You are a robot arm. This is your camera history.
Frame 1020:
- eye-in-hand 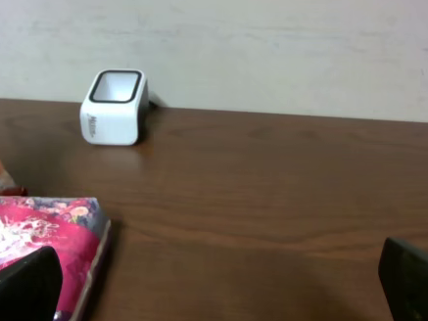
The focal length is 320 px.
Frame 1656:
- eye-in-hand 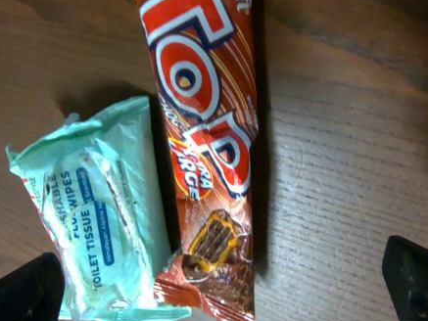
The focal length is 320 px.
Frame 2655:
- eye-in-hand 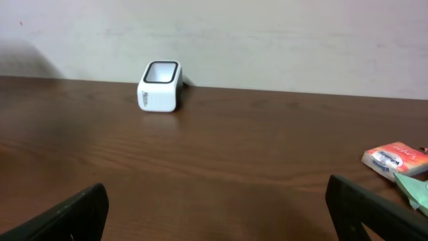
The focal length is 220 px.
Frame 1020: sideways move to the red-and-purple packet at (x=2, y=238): left 16.2 cm
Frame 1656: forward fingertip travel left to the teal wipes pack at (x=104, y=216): 5.1 cm
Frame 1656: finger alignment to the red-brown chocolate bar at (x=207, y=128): left 0.2 cm and up 3.0 cm
